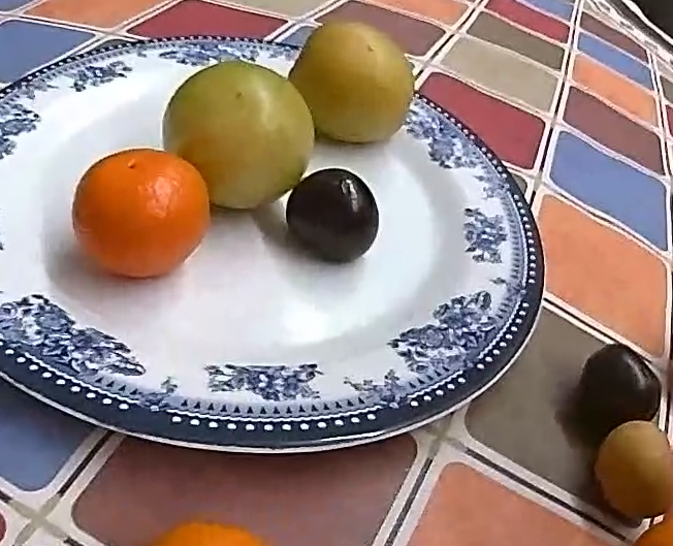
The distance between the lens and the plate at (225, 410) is 14.7 cm.
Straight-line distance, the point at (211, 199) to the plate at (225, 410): 7.7 cm.
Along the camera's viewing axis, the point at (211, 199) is 19.8 cm out.
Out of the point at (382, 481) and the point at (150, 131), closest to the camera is the point at (382, 481).
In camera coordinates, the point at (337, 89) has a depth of 23.2 cm.
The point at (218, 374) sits 15.7 cm from the camera.
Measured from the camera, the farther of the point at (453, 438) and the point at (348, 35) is the point at (348, 35).
